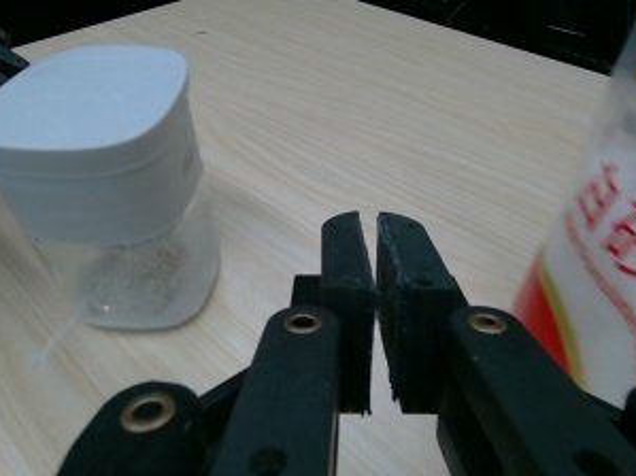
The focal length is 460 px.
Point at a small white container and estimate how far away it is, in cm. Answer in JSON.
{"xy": [79, 130], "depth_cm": 17.2}
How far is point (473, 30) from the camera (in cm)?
194.6
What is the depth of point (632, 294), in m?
0.138
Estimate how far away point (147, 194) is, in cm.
18.9
